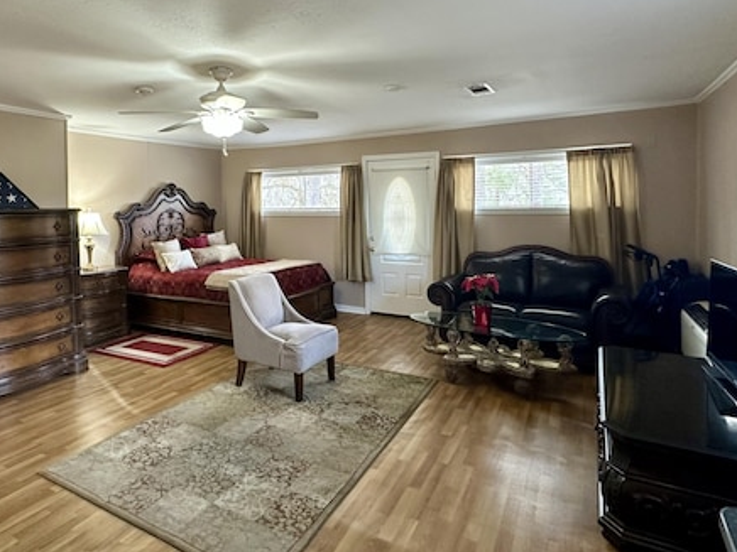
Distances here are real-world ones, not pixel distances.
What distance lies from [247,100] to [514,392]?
3.35 meters

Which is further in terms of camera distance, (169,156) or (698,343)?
(169,156)

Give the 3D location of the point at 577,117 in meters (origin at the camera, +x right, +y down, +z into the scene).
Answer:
(2.27, -1.77, 4.94)

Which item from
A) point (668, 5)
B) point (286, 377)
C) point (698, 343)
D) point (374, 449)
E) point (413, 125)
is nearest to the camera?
point (668, 5)

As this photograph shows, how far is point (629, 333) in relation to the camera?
14.2 ft

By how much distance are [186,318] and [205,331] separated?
0.31 m

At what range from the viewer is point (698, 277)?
436cm

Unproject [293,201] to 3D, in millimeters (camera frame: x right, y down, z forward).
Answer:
(-1173, -1166, 6746)

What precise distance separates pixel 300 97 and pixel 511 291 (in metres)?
3.02

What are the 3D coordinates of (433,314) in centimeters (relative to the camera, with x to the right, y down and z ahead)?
(61, 35, 445)

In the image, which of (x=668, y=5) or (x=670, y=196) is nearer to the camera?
(x=668, y=5)

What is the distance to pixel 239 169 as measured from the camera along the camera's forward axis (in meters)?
6.93

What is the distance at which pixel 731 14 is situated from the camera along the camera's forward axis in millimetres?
2387

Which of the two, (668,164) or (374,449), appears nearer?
(374,449)

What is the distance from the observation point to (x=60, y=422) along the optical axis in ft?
10.3

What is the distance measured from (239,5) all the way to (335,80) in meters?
1.38

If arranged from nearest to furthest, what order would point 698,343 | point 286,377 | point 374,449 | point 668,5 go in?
point 668,5
point 374,449
point 698,343
point 286,377

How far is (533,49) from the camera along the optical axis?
2.81 m

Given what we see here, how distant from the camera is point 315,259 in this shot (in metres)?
6.69

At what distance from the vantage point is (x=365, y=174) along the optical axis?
611cm

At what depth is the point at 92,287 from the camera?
4.80m

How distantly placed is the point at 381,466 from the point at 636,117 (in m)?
4.31

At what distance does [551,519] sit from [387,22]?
2.63 meters
